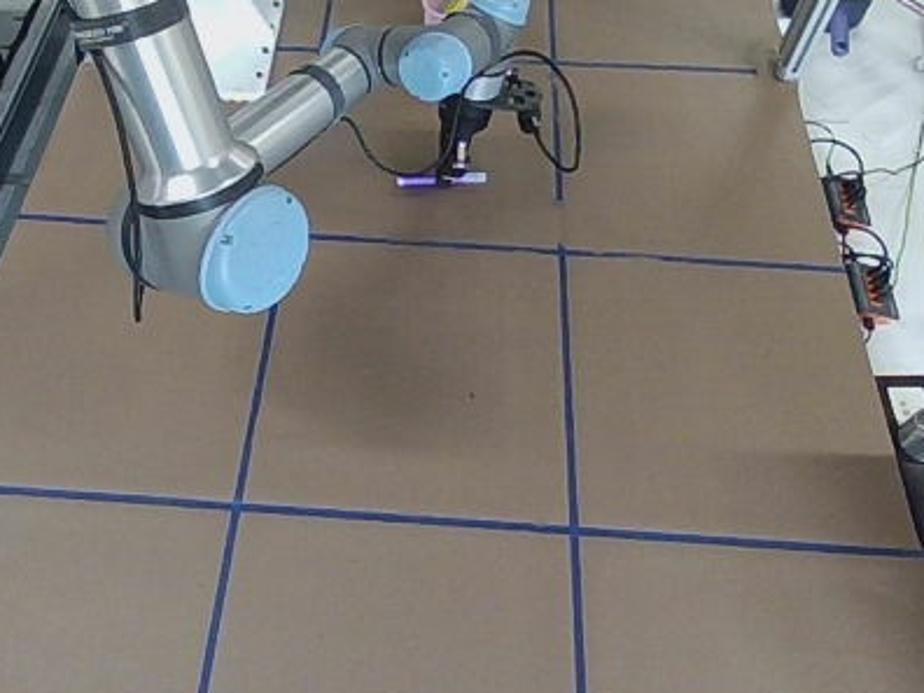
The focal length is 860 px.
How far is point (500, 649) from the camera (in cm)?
93.4
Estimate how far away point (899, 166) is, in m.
1.469
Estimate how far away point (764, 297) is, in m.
1.194
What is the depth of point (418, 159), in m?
1.332
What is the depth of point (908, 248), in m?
1.370
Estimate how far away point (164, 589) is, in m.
0.972
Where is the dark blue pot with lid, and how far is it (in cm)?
(855, 10), 165.0 cm
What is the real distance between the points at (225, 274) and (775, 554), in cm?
71.4
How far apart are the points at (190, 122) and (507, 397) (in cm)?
58.0
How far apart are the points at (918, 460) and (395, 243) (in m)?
0.733
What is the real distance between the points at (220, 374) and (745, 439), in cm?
67.3
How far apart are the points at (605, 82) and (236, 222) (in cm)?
90.7
